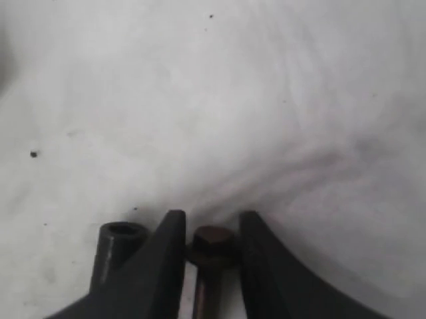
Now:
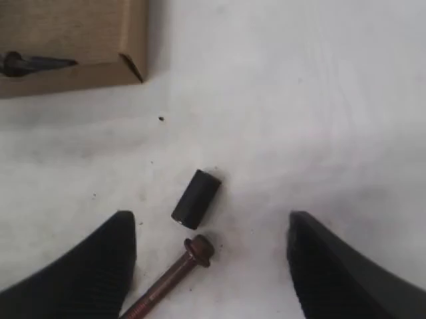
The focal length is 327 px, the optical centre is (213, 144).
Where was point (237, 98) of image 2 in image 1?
[128, 83]
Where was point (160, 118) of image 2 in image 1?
[33, 154]
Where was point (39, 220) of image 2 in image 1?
out of view
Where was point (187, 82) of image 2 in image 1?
[50, 82]
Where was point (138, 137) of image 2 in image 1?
[14, 190]
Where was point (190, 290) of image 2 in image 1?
out of view
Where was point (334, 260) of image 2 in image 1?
on the gripper
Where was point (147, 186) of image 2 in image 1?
[50, 259]
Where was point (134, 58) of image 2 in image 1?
out of view
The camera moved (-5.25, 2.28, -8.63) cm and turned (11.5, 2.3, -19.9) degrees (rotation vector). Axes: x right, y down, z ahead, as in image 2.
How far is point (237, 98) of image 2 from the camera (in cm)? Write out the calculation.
Match in image 1: (128, 83)
Lens distortion: small
Corrected for the turn = (128, 83) rotated by (-11.5, -2.3, 19.9) degrees = (131, 121)
Disparity in x = 131 - 237 = -106 px
Pixels from centre = 131 - 213 = -82 px
Depth = (focal length * move right - pixels from centre * move ahead) / disparity = (327 * (-5.25) - (-82) * (-8.63)) / (-106) = (-1716.75 - 707.66) / (-106) = -2424.41 / (-106) = 22.9 cm
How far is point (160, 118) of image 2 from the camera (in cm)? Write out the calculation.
Match in image 1: (33, 154)
Lens distortion: small
Corrected for the turn = (33, 154) rotated by (-11.5, -2.3, 19.9) degrees = (11, 154)
Disparity in x = 11 - 160 = -149 px
Pixels from centre = 11 - 213 = -202 px
Depth = (focal length * move right - pixels from centre * move ahead) / disparity = (327 * (-5.25) - (-202) * (-8.63)) / (-149) = (-1716.75 - 1743.26) / (-149) = -3460.01 / (-149) = 23.2 cm
